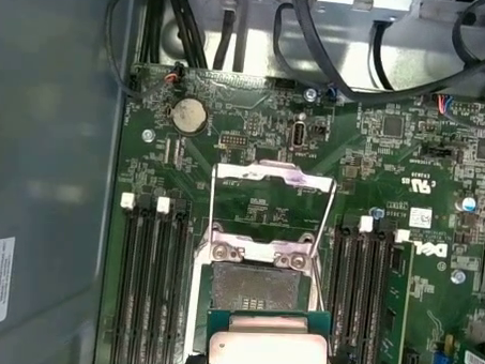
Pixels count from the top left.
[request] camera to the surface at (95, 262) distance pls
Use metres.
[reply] 0.244 m
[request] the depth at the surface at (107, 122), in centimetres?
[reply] 24.0 cm
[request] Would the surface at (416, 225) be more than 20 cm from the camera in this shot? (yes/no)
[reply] yes
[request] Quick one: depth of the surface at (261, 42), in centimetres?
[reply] 27.6 cm
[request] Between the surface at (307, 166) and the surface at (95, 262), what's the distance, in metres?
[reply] 0.137 m
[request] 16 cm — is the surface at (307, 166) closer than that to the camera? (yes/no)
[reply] no
